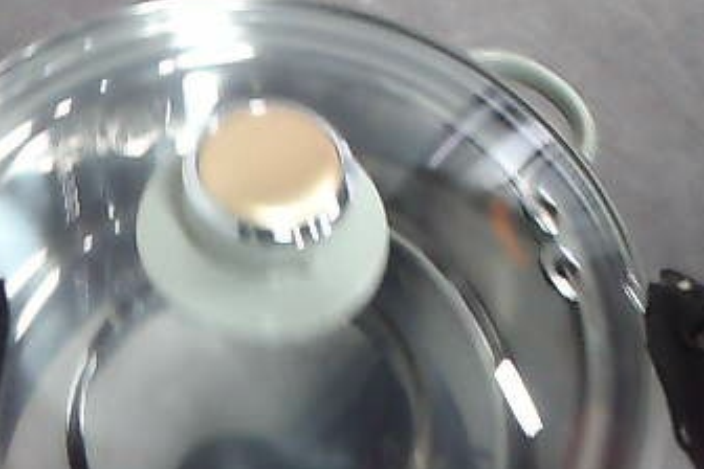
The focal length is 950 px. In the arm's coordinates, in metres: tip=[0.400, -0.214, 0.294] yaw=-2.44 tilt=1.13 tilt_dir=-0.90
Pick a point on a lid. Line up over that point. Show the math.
Lid: at (256, 304)
Going straight down, the gripper lands: below the image
Gap right in the image: about -0.013 m
Gap up in the image: about 0.067 m
Image right, in the arm's axes = (cos(yaw), sin(yaw)) = (cos(-2.44), sin(-2.44)) = (-0.764, -0.645)
Image up, in the arm's axes = (-sin(yaw), cos(yaw)) = (0.645, -0.764)
Move = gap right * image right + gap up * image up = -0.013 * (-0.764, -0.645) + 0.067 * (0.645, -0.764) = (0.053, -0.043) m
Target = tip + move = (0.400, -0.214) + (0.053, -0.043) = (0.453, -0.257) m
Distance to move = sqrt(0.053^2 + (-0.043)^2) = 0.068 m
Lined up before moving (within 0.02 m)? 0.068 >= 0.02, so no
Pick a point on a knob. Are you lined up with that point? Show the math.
Knob: at (265, 208)
Going straight down, the gripper lands: below the image
Gap right in the image: about -0.012 m
Gap up in the image: about 0.079 m
Image right, in the arm's axes = (cos(yaw), sin(yaw)) = (cos(-2.44), sin(-2.44)) = (-0.764, -0.645)
Image up, in the arm's axes = (-sin(yaw), cos(yaw)) = (0.645, -0.764)
Move = gap right * image right + gap up * image up = -0.012 * (-0.764, -0.645) + 0.079 * (0.645, -0.764) = (0.060, -0.053) m
Target = tip + move = (0.400, -0.214) + (0.060, -0.053) = (0.460, -0.267) m
Distance to move = sqrt(0.060^2 + (-0.053)^2) = 0.080 m
Lined up (within 0.02 m)? 0.080 >= 0.02, so no
